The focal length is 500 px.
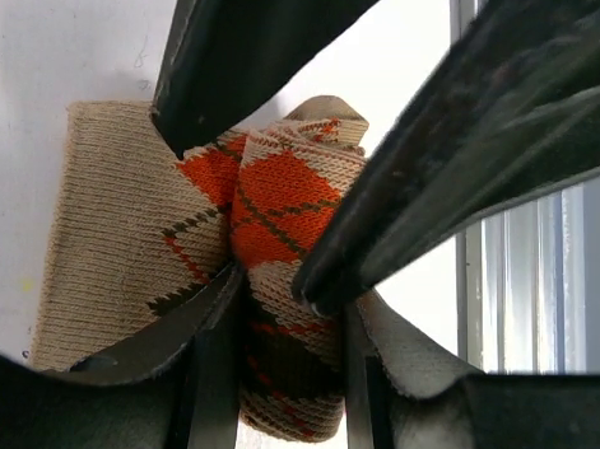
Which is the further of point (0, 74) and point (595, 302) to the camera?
point (595, 302)

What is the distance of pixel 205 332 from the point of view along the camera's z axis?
91 millimetres

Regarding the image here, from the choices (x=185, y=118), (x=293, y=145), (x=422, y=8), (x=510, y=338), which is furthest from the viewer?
(x=510, y=338)

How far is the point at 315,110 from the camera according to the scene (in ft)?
0.475

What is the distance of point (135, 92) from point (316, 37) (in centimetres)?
7.2

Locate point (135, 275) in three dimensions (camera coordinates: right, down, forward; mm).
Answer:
(-42, 13, 130)

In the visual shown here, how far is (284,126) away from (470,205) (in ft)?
0.240

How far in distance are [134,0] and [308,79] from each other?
0.063 meters

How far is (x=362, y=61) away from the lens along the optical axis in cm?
19.2

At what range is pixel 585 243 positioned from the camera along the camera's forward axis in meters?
0.277

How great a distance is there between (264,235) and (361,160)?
0.031 m

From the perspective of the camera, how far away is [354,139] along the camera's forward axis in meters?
0.138

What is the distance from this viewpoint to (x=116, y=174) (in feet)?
0.432

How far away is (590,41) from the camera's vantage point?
0.047 meters

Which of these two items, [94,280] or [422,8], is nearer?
[94,280]

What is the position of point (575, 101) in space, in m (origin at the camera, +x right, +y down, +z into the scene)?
(0.033, -0.015, 0.059)

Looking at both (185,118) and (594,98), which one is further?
(185,118)

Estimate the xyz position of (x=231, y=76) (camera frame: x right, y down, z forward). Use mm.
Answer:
(-12, -26, 89)

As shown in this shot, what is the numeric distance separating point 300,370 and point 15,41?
111mm

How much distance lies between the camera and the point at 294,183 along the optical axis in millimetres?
124

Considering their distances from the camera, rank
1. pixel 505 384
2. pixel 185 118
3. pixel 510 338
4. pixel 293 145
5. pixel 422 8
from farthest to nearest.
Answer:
pixel 510 338 > pixel 422 8 > pixel 293 145 > pixel 185 118 > pixel 505 384

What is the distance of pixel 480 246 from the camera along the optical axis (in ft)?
0.754
